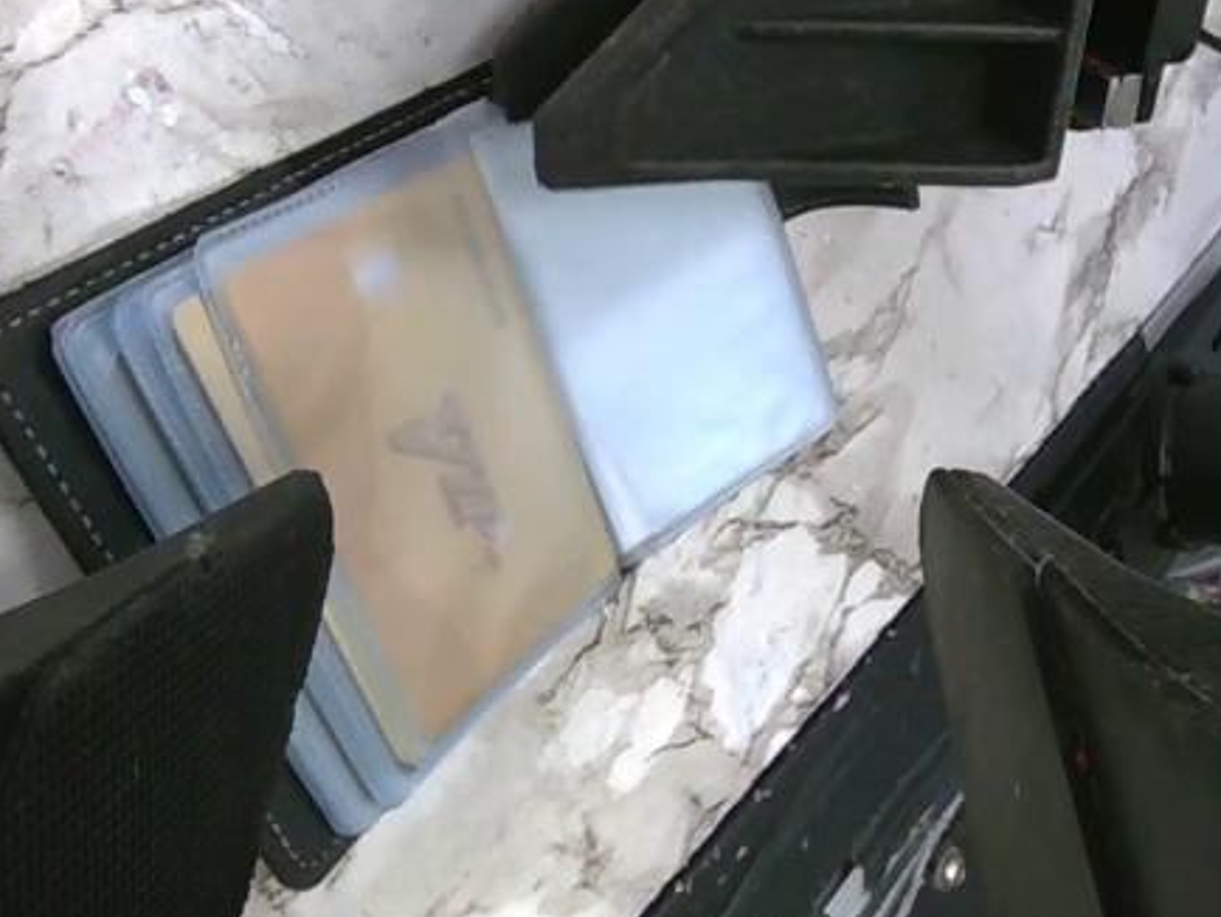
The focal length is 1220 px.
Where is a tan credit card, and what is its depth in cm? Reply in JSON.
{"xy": [378, 313], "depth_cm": 19.7}
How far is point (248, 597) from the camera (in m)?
0.120
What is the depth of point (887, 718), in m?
0.332
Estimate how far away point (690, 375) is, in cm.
25.0
